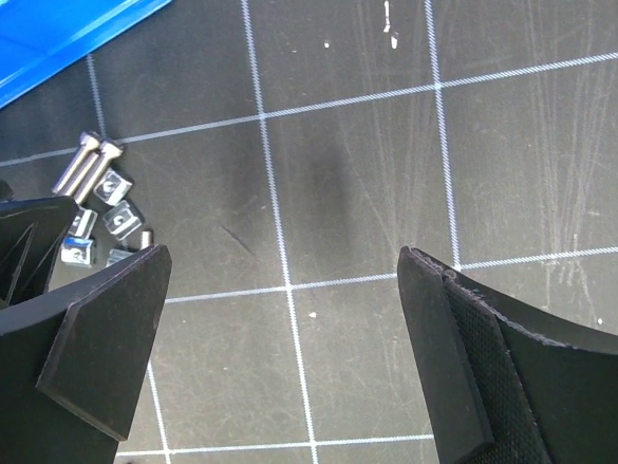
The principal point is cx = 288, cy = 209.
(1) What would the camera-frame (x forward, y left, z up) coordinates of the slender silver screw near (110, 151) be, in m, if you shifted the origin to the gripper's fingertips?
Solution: (0.111, 0.110, 0.055)
